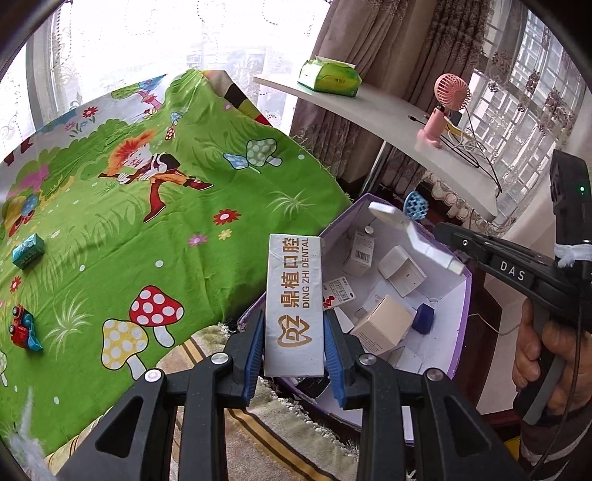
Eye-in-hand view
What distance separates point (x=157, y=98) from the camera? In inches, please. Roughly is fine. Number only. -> 15
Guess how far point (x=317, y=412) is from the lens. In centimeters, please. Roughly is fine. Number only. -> 17
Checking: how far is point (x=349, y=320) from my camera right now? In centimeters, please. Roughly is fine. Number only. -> 30
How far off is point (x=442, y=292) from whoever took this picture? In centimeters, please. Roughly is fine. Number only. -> 36
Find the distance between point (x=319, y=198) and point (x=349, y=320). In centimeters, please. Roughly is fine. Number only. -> 18
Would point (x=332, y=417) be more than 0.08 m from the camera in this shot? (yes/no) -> yes
